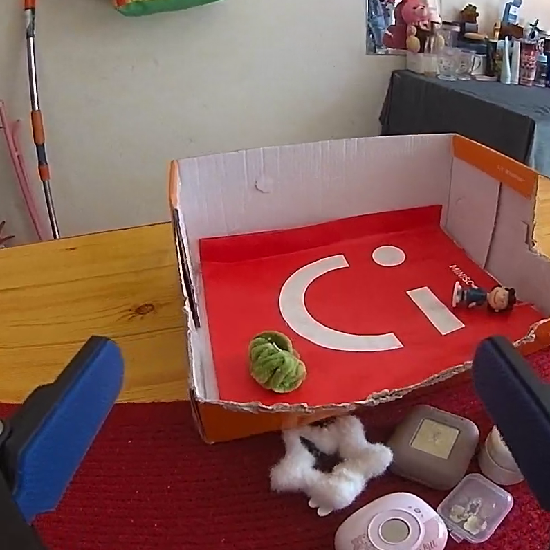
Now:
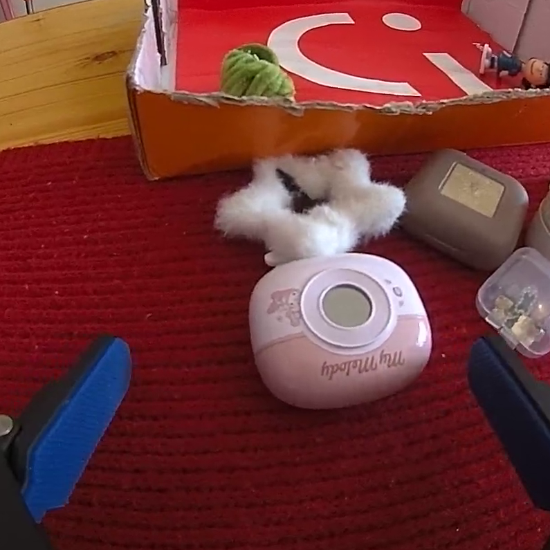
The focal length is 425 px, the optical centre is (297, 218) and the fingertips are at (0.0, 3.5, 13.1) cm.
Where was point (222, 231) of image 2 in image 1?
[275, 490]
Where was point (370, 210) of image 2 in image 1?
[371, 466]
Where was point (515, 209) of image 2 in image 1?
[467, 444]
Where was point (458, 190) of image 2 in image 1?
[424, 442]
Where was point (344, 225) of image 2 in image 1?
[357, 479]
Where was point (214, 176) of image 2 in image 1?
[252, 440]
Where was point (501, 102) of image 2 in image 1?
[452, 377]
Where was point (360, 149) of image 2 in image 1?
[356, 415]
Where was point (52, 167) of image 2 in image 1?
[128, 427]
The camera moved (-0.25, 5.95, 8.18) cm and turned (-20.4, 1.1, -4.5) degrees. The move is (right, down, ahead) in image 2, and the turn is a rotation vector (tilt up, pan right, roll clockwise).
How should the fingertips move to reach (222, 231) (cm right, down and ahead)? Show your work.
In image 1: (275, 490)
Lens distortion: too large to triangulate
Estimated depth ≈ 14.6 cm
Right of the camera = (x - centre x) × depth / focal length = (222 - 297) × 14.6 / 425 = -2.6 cm
Down from the camera = (y - centre y) × depth / focal length = (231 - 218) × 14.6 / 425 = 0.4 cm
Offset = (right, down, depth) - fingertips = (-2.6, 0.4, 14.6) - (0.0, 3.5, 13.1) = (-2.6, -3.1, 1.5) cm
Between the fingers? no
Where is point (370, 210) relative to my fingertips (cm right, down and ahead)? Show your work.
In image 1: (371, 466)
Lens distortion: too large to triangulate
Estimated depth ≈ 14.3 cm
Right of the camera = (x - centre x) × depth / focal length = (370 - 297) × 14.3 / 425 = 2.5 cm
Down from the camera = (y - centre y) × depth / focal length = (210 - 218) × 14.3 / 425 = -0.3 cm
Offset = (right, down, depth) - fingertips = (2.5, -0.3, 14.3) - (0.0, 3.5, 13.1) = (2.5, -3.8, 1.2) cm
Between the fingers? no
